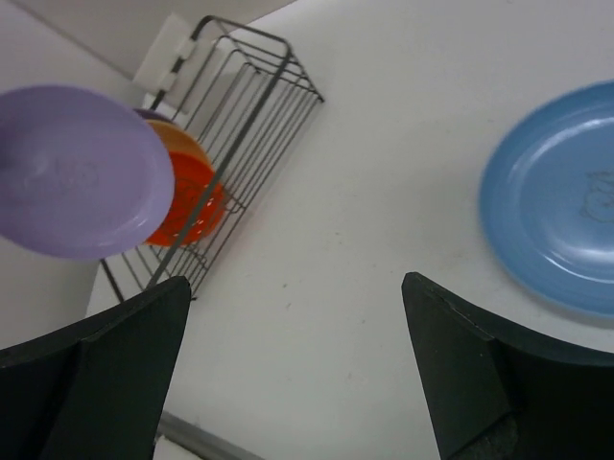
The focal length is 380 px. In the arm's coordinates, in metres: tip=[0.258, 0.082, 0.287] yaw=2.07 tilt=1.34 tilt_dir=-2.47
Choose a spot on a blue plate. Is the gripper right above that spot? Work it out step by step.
Blue plate: pixel (547, 192)
Where the gripper would land: (469, 345)
Offset right in the picture ≈ 0.091 m
Offset up in the picture ≈ 0.121 m
Picture right, in the arm's axes = (cos(yaw), sin(yaw)) = (cos(2.07), sin(2.07)) = (-0.479, 0.878)
Picture up, in the arm's axes = (-sin(yaw), cos(yaw)) = (-0.878, -0.479)
Move = offset right × picture right + offset up × picture up = 0.091 × (-0.479, 0.878) + 0.121 × (-0.878, -0.479) = (-0.150, 0.022) m
Goal = tip + move = (0.258, 0.082) + (-0.150, 0.022) = (0.108, 0.104) m
Length of the move = √((-0.150)² + 0.022²) = 0.152 m
Lined up (within 0.02 m)? 0.152 ≥ 0.02, so no
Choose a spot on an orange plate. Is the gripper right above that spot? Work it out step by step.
Orange plate: pixel (193, 172)
Where the gripper would land: (469, 345)
Offset right in the picture ≈ -0.323 m
Offset up in the picture ≈ 0.262 m
Picture right, in the arm's axes = (cos(yaw), sin(yaw)) = (cos(2.07), sin(2.07)) = (-0.479, 0.878)
Picture up, in the arm's axes = (-sin(yaw), cos(yaw)) = (-0.878, -0.479)
Move = offset right × picture right + offset up × picture up = -0.323 × (-0.479, 0.878) + 0.262 × (-0.878, -0.479) = (-0.075, -0.409) m
Goal = tip + move = (0.258, 0.082) + (-0.075, -0.409) = (0.183, -0.327) m
Length of the move = √((-0.075)² + (-0.409)²) = 0.416 m
Lined up (within 0.02 m)? 0.416 ≥ 0.02, so no
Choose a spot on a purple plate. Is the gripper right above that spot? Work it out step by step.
Purple plate: pixel (88, 181)
Where the gripper would land: (469, 345)
Offset right in the picture ≈ -0.312 m
Offset up in the picture ≈ 0.175 m
Picture right, in the arm's axes = (cos(yaw), sin(yaw)) = (cos(2.07), sin(2.07)) = (-0.479, 0.878)
Picture up, in the arm's axes = (-sin(yaw), cos(yaw)) = (-0.878, -0.479)
Move = offset right × picture right + offset up × picture up = -0.312 × (-0.479, 0.878) + 0.175 × (-0.878, -0.479) = (-0.004, -0.358) m
Goal = tip + move = (0.258, 0.082) + (-0.004, -0.358) = (0.254, -0.276) m
Length of the move = √((-0.004)² + (-0.358)²) = 0.358 m
Lined up (within 0.02 m)? 0.358 ≥ 0.02, so no
